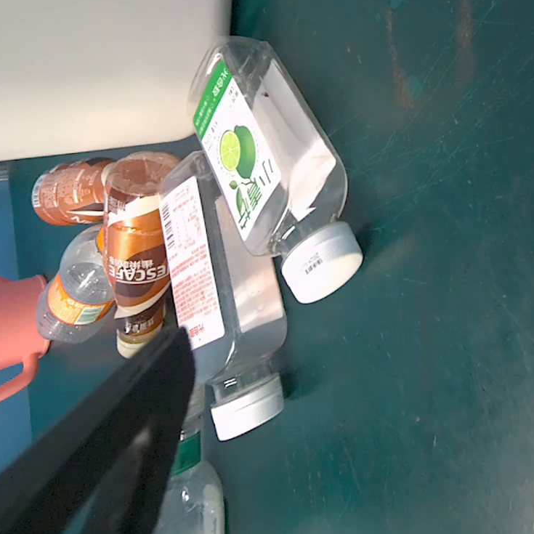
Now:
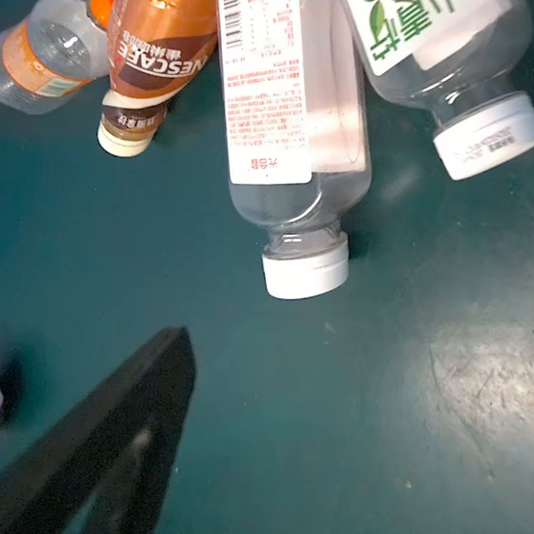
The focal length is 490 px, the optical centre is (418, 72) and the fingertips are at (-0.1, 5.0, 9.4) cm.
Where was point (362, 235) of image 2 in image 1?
[293, 371]
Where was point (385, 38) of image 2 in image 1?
[244, 212]
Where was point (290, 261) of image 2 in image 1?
[228, 404]
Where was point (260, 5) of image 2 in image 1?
[180, 212]
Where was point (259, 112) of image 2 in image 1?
[189, 291]
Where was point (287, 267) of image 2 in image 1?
[226, 409]
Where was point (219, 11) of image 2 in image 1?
[162, 224]
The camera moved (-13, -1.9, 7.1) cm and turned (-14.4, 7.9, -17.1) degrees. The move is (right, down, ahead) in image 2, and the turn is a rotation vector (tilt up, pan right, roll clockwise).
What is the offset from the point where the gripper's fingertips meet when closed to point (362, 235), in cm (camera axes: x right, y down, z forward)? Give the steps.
Same point in image 1: (293, 371)
Lens distortion: small
With the camera's turn undone = (293, 371) rotated by (14.4, -7.9, 17.1) degrees = (173, 179)
Parallax in x = 173 - 362 = -189 px
Pixels from centre = 173 - 418 = -245 px
Depth = (focal length × move right - pixels from centre × move ahead) / parallax = (490 × (-13) - (-245) × 7.1) / (-189) = (-6370 - (-1739.5)) / (-189) = -4630.5 / (-189) = 24.5 cm
Right of the camera ≈ -2.8 cm
Down from the camera ≈ 7.7 cm
From the fingertips = (right, down, depth) - fingertips = (-2.8, 7.7, 24.5) - (-0.1, 5.0, 9.4) = (-2.7, 2.7, 15.1) cm
If I closed now, would that point be between the fingertips? no
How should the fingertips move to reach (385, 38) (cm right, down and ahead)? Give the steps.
Same point in image 1: (244, 212)
Lens distortion: small
With the camera's turn undone = (244, 212) rotated by (14.4, -7.9, 17.1) degrees = (153, 23)
Parallax in x = 153 - 385 = -232 px
Pixels from centre = 153 - 418 = -265 px
Depth = (focal length × move right - pixels from centre × move ahead) / parallax = (490 × (-13) - (-265) × 7.1) / (-232) = (-6370 - (-1881.5)) / (-232) = -4488.5 / (-232) = 19.3 cm
Right of the camera = (x - centre x) × depth / focal length = (385 - 418) × 19.3 / 490 = -1.3 cm
Down from the camera = (y - centre y) × depth / focal length = (38 - 72) × 19.3 / 490 = -1.3 cm
From the fingertips = (right, down, depth) - fingertips = (-1.3, -1.3, 19.3) - (-0.1, 5.0, 9.4) = (-1.2, -6.3, 9.9) cm
If I closed now, would that point be between the fingertips? no
